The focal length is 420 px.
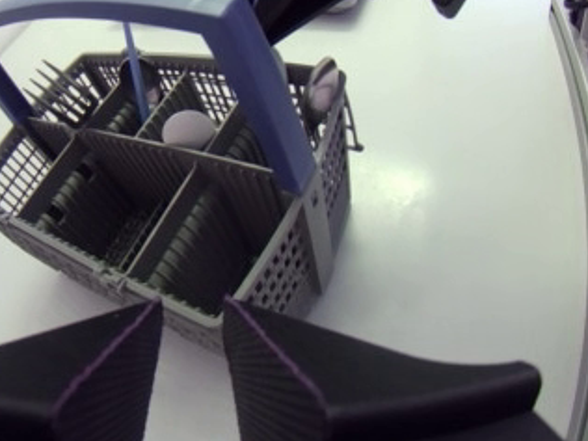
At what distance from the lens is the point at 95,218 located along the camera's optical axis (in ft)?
0.908

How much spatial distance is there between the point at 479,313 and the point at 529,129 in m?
0.174

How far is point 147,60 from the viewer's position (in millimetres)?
265

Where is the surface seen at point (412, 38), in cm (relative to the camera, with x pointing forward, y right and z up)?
(40.6, 13.3, 18.6)

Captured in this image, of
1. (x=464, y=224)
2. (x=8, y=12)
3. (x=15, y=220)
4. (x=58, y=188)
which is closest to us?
(x=8, y=12)

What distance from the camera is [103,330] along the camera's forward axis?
0.073 meters

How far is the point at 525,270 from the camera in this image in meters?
0.265

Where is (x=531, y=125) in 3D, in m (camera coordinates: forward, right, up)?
(0.326, 0.215, 0.078)

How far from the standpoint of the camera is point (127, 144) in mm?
223

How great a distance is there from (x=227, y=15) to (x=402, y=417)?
113 mm

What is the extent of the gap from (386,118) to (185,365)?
0.255m

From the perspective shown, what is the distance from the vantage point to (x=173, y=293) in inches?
8.22

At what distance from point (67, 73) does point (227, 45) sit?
230 mm

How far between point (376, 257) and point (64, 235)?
21.4 cm

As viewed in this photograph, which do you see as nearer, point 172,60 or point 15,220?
point 15,220

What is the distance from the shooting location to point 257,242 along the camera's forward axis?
25.8cm

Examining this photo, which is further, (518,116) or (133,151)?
(518,116)

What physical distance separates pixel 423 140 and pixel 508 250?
11.5 cm

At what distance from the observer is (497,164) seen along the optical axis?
1.024 feet

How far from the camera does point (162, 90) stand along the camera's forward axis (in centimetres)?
28.0

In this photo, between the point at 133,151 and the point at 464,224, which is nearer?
the point at 133,151

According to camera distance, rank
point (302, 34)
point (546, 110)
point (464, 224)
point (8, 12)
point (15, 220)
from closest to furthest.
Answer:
point (8, 12) → point (15, 220) → point (464, 224) → point (546, 110) → point (302, 34)

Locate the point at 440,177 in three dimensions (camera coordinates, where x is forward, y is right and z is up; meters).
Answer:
(0.314, 0.115, 0.031)
